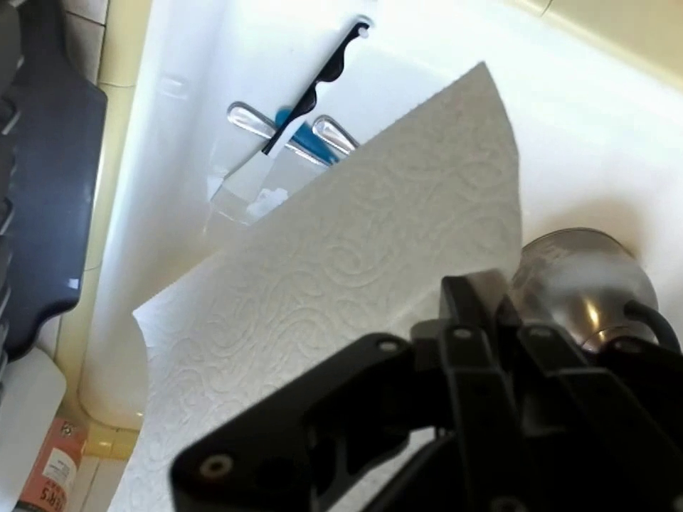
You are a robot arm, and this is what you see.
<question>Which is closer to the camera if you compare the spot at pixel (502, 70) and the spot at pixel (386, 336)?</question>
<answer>The spot at pixel (386, 336)</answer>
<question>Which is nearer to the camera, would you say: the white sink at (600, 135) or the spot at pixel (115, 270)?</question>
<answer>The spot at pixel (115, 270)</answer>
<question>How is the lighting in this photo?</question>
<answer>Bright, with the gripper in shadow</answer>
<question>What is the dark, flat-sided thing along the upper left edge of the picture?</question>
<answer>Part of a dish rack</answer>
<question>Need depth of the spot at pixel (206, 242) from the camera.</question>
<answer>60 cm</answer>
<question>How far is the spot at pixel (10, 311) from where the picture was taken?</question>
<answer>36 cm</answer>
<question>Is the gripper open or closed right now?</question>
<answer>Closed</answer>
